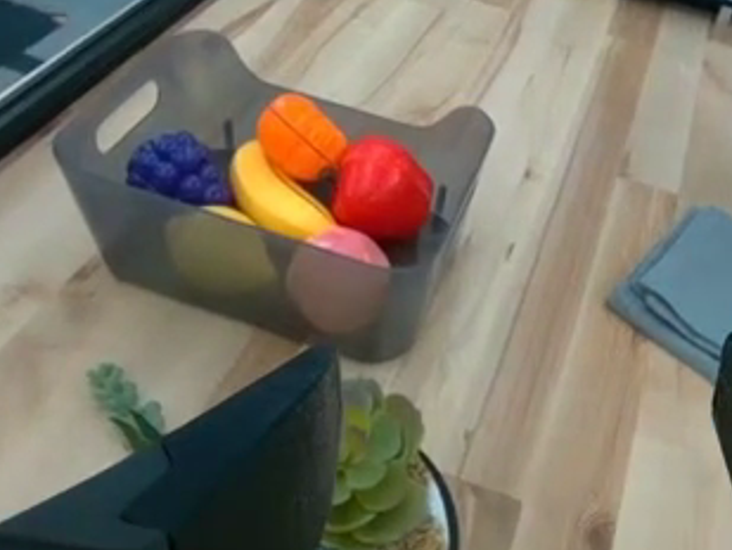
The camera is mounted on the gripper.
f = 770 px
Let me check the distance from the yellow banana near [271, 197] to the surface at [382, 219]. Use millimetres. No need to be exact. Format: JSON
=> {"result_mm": 62}
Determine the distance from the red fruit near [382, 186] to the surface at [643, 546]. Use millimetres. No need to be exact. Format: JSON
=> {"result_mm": 225}
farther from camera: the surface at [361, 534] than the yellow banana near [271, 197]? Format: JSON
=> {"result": false}
